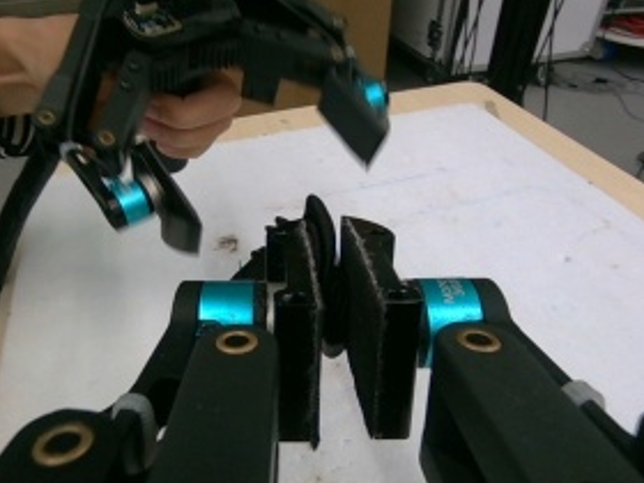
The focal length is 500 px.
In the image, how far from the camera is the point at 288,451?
27.0cm

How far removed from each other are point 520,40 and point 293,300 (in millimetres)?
1405

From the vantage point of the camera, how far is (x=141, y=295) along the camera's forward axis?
14.14 inches

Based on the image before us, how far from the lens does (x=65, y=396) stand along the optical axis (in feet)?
0.96

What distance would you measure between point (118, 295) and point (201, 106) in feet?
0.62

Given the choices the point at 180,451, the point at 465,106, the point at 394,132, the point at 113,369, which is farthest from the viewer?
the point at 465,106

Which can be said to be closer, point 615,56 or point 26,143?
point 26,143

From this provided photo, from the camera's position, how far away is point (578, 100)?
7.325ft

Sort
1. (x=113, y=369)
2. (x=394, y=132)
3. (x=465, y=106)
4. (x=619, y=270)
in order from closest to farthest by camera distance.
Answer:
1. (x=113, y=369)
2. (x=619, y=270)
3. (x=394, y=132)
4. (x=465, y=106)

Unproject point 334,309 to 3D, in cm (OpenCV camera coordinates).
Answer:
(0.3, 1.5, 11.3)

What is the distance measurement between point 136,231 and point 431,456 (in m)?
0.39

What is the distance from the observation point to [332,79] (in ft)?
0.70

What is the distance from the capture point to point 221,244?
15.97 inches

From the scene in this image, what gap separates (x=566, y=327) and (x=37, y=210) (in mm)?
446

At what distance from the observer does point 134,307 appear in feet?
1.15

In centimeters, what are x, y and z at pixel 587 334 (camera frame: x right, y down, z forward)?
(17.2, 6.1, 34.2)

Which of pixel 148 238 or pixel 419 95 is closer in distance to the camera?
pixel 148 238

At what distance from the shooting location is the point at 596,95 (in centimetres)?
225.9

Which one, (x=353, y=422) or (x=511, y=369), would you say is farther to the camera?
(x=353, y=422)

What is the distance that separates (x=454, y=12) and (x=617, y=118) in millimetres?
781

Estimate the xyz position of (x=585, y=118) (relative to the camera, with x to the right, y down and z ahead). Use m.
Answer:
(1.042, -0.491, 2.093)

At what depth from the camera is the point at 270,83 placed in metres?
0.23

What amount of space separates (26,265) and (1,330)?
6.8 cm
